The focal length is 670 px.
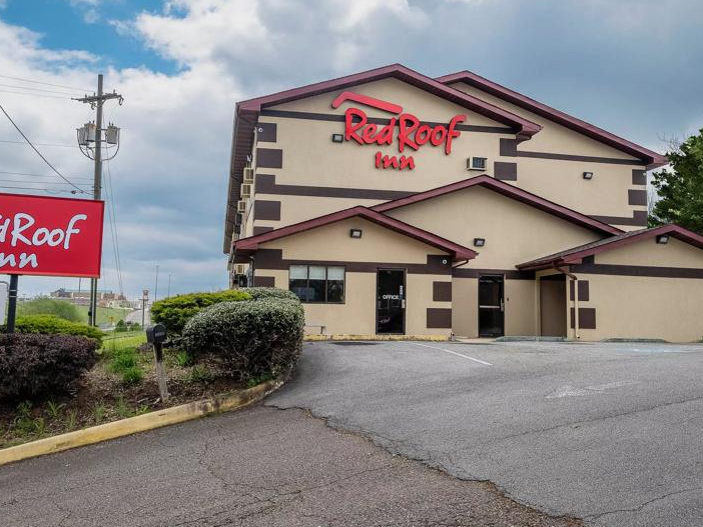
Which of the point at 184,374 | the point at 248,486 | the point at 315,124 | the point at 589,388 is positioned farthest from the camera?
the point at 315,124

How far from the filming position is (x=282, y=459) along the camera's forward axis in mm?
7012

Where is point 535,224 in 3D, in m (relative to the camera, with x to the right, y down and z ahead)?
(6.55, -1.40, 23.76)

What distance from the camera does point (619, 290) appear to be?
21186mm

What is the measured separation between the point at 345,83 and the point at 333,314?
8.93m

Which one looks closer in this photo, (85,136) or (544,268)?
(544,268)

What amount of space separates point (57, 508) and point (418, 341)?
13698 mm

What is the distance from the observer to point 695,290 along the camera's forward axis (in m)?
21.6

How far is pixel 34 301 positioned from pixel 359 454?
44.6 m

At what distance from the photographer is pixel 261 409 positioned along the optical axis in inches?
370

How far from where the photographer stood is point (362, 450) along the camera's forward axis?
279 inches

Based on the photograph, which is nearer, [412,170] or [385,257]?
[385,257]

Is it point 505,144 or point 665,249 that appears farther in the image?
point 505,144

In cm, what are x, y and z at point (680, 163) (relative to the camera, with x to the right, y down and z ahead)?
(1711, -521, 3451)

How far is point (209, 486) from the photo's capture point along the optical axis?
6386mm

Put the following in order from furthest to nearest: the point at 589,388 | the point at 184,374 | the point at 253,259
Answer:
the point at 253,259, the point at 184,374, the point at 589,388

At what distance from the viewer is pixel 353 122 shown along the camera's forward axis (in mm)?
24224

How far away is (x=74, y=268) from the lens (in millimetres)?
10813

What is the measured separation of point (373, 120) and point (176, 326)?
42.0 feet

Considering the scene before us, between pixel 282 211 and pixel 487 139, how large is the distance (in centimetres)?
840

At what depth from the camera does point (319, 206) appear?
77.9ft

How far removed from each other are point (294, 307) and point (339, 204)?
488 inches

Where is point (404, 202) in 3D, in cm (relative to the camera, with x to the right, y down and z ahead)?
(177, -206, 2248)
